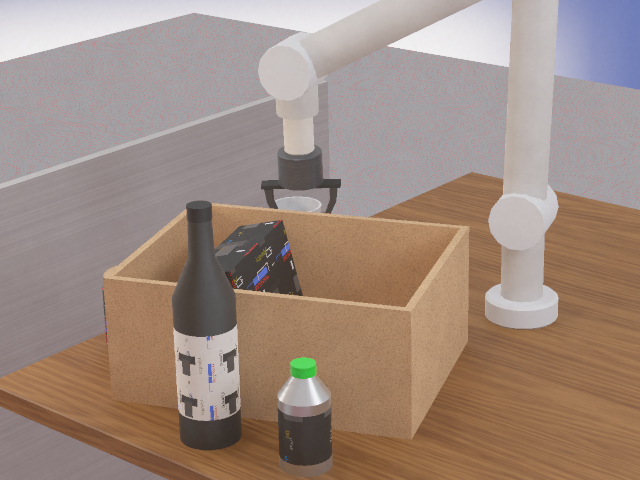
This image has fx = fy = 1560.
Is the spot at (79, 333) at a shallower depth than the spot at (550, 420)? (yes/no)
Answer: no
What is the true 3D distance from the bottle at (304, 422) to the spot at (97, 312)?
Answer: 98 cm
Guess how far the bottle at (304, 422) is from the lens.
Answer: 179 cm
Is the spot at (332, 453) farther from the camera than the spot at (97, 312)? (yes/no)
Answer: no
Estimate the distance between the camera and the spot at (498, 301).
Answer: 220 cm
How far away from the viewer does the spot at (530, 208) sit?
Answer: 213 cm
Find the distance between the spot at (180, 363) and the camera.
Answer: 186 cm
